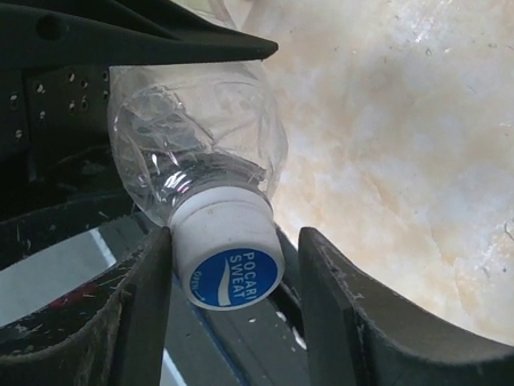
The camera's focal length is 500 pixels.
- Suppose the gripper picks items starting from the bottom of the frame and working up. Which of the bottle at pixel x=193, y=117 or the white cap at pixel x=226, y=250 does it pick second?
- the bottle
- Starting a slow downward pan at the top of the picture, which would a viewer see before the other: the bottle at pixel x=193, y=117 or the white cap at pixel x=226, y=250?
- the bottle
